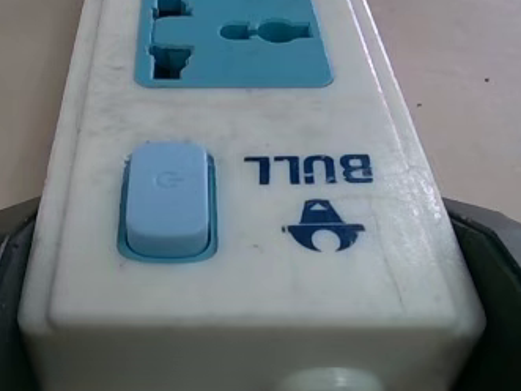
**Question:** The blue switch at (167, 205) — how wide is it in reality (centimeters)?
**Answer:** 1.2 cm

